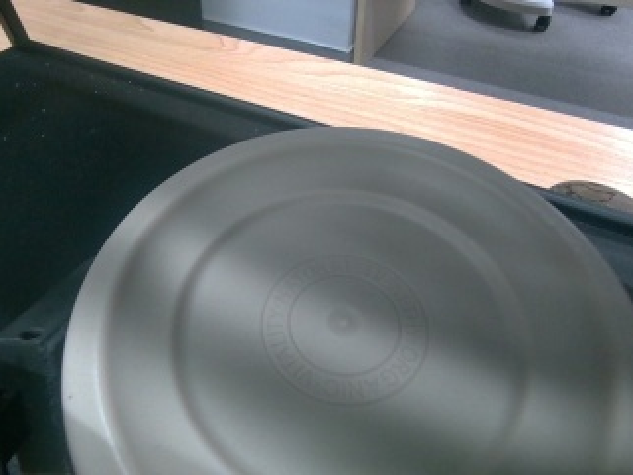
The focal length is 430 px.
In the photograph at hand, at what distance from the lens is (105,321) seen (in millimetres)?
63

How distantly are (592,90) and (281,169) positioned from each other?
170.2 cm

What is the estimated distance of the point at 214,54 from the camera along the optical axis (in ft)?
1.043

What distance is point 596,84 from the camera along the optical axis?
146.9cm

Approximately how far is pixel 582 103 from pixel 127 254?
164.3cm

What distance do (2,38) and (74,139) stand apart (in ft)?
0.635

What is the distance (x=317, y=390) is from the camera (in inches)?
2.47

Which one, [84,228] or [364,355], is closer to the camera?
[364,355]

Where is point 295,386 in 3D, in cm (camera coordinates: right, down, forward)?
(-0.3, 2.2, 6.3)

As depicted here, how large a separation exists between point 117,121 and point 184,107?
0.125 feet

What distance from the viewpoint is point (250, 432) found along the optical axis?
58 millimetres

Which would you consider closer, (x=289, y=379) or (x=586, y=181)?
(x=289, y=379)

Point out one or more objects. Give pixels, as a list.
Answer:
- silver metal lid [347, 327]

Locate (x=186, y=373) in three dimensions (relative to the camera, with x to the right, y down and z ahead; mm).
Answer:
(-19, 20, 62)

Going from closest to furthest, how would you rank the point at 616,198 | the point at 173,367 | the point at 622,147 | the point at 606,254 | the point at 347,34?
the point at 173,367 → the point at 606,254 → the point at 616,198 → the point at 622,147 → the point at 347,34

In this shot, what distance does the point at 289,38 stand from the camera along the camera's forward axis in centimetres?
149.8

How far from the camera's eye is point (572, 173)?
0.239 meters

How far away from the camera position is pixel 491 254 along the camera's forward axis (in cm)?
7.5
